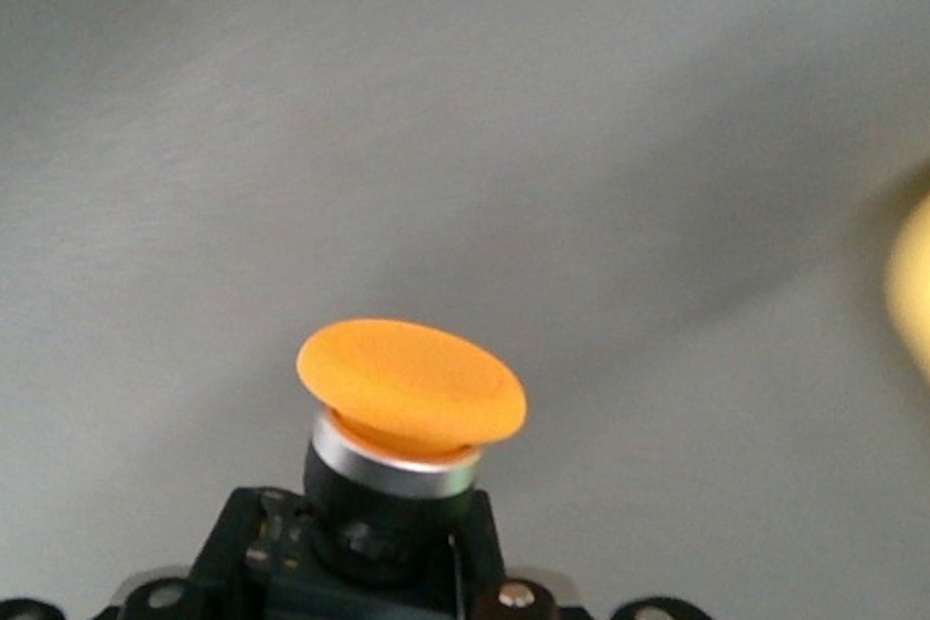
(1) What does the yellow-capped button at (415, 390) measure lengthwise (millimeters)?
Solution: around 38 millimeters
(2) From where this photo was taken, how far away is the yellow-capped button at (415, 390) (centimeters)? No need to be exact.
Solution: around 12 centimeters
